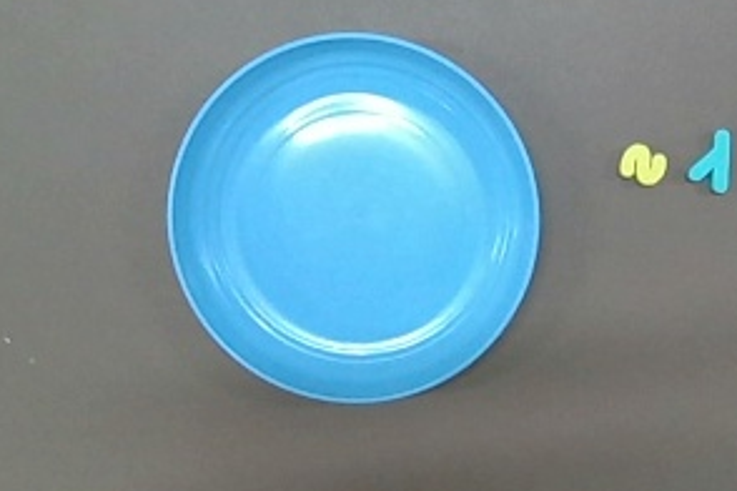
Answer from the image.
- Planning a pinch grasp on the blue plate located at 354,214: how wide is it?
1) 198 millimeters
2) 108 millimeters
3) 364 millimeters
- 1)
